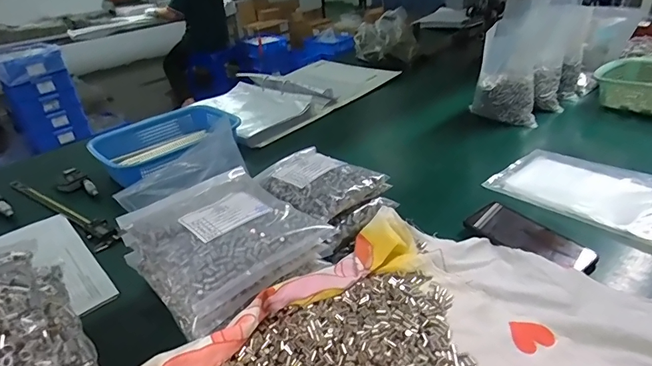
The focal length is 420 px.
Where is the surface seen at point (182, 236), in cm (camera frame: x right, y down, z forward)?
(-17.1, 6.4, 49.4)

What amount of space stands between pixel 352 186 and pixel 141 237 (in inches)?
11.30

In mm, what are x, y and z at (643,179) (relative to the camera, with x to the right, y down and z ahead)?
(509, -6, 665)

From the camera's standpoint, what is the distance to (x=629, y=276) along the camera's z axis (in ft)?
1.695

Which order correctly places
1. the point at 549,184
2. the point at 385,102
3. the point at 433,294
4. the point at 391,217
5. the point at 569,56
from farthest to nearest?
the point at 385,102
the point at 569,56
the point at 549,184
the point at 391,217
the point at 433,294

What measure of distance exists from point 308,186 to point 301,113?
49.2cm

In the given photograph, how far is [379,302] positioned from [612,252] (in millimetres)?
327

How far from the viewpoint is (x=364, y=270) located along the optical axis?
55.0cm

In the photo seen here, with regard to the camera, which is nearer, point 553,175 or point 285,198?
point 285,198

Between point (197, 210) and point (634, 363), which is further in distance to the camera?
point (197, 210)

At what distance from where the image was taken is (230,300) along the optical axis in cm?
46.8

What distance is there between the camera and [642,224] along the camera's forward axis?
57.2 cm

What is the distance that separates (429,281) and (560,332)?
15.3cm

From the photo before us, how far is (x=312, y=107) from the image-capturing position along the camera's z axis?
111.8 centimetres

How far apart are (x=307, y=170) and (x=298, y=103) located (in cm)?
49.5

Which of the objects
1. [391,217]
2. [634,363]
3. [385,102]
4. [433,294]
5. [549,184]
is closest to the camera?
[634,363]

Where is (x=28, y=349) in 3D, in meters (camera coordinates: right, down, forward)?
(-0.246, 0.138, 0.343)

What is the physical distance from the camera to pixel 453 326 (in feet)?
1.561

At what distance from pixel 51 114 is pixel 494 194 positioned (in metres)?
2.585

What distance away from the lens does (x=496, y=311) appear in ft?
1.610

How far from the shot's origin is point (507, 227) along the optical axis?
23.49 inches

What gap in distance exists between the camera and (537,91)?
3.182 ft

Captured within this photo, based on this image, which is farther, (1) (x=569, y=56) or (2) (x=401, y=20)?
(2) (x=401, y=20)
